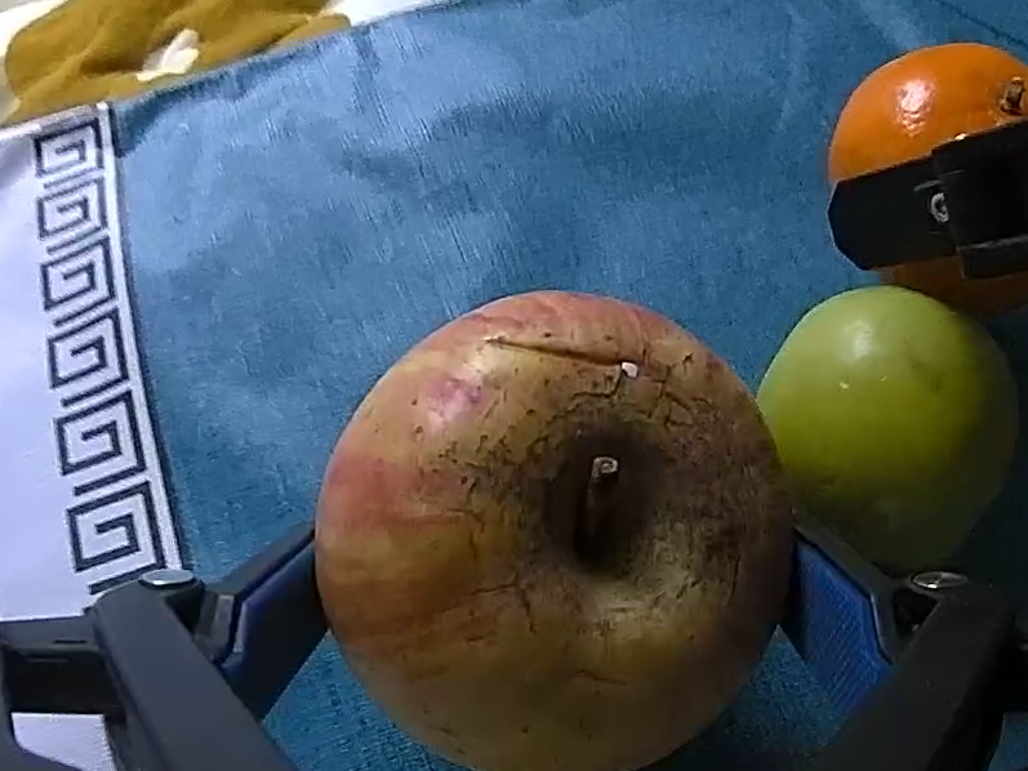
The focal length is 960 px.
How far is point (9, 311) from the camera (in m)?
0.227
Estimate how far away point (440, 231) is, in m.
0.239
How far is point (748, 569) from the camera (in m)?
0.120
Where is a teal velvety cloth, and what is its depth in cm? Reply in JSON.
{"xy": [618, 125], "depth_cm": 25.8}
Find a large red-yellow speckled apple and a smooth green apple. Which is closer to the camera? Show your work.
Large red-yellow speckled apple: pixel (553, 521), depth ≈ 11.5 cm
Smooth green apple: pixel (890, 393), depth ≈ 16.2 cm
Comparison: 11.5 < 16.2
Closer to the camera: large red-yellow speckled apple
